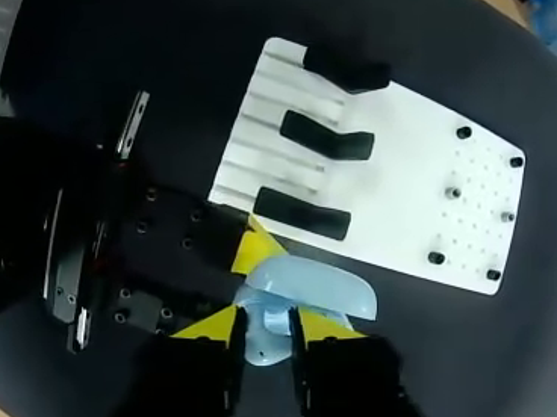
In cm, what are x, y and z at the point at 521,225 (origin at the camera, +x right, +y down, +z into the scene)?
(26.8, 2.3, 27.9)

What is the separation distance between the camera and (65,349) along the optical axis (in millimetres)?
231

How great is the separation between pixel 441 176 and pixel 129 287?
258mm

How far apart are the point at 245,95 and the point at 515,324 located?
380 millimetres

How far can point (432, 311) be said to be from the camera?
0.268 metres

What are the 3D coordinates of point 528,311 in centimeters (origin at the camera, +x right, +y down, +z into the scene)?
(29.9, 12.9, 28.3)

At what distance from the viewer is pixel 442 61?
0.270m

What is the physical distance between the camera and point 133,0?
0.238 metres

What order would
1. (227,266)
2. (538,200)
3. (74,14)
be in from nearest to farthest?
(227,266), (74,14), (538,200)

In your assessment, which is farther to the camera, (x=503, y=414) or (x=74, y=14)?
(x=503, y=414)

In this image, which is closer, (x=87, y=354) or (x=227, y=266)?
(x=227, y=266)

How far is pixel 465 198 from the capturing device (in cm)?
26.4

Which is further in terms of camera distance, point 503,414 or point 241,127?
point 503,414

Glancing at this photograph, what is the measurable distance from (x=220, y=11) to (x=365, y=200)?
0.212m

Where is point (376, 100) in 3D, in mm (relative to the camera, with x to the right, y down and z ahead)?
(84, -92, 255)

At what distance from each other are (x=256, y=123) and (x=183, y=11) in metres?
0.133

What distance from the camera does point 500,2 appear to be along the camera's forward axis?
1.107 metres

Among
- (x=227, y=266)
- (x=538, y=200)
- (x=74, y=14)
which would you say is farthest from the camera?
(x=538, y=200)

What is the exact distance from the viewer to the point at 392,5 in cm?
26.5

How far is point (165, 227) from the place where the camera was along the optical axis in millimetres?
122

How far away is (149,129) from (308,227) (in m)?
0.150

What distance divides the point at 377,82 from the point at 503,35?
245mm

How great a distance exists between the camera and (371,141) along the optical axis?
214 millimetres
